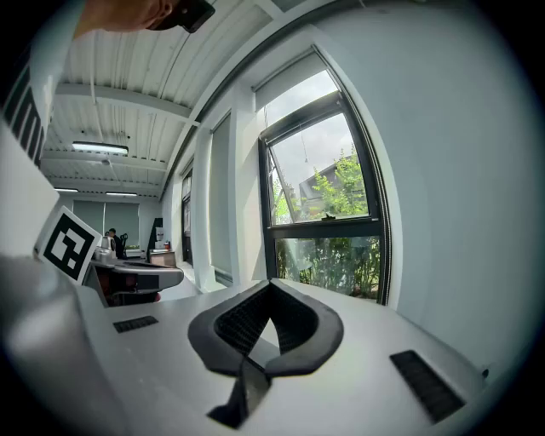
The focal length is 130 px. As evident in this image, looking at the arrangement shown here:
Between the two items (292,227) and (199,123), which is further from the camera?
(199,123)

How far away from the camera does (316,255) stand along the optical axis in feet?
2.766

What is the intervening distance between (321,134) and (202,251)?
1683 millimetres

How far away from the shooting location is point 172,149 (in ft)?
7.260

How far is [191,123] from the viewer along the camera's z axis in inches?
59.07

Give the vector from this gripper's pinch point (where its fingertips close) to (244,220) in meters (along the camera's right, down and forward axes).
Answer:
(-0.164, -0.019, 0.723)

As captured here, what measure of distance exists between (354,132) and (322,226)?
1.882 feet

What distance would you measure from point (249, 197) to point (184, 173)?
258.2cm

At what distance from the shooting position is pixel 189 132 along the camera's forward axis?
1.777 metres

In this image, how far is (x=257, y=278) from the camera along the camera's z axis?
0.852m

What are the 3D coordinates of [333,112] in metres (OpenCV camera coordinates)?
(0.435, -0.720, 0.711)

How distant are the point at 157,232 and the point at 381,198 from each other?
5066 mm

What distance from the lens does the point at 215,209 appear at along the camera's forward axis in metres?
1.378

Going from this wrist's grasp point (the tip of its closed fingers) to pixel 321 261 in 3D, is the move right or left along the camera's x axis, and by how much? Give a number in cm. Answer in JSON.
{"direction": "right", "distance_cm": 34.8}

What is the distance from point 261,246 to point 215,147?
4.538 feet

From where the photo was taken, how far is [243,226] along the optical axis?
818 millimetres

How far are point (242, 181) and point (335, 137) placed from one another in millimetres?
736

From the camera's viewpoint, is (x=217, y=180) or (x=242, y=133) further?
(x=217, y=180)

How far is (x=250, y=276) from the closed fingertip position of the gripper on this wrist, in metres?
0.795

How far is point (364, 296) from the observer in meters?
0.613

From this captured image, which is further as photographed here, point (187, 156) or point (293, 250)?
point (187, 156)

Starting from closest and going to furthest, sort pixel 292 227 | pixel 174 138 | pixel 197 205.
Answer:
pixel 292 227 → pixel 197 205 → pixel 174 138

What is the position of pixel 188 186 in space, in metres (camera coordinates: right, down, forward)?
(-1.747, -0.631, 2.439)

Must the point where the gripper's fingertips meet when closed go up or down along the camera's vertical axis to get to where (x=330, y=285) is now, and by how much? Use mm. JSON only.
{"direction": "down", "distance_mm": 420}

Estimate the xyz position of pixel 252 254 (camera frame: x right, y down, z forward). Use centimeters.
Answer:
(-12.6, 26.0, 84.9)

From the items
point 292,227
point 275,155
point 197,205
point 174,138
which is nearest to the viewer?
point 292,227

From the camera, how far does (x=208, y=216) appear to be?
1501mm
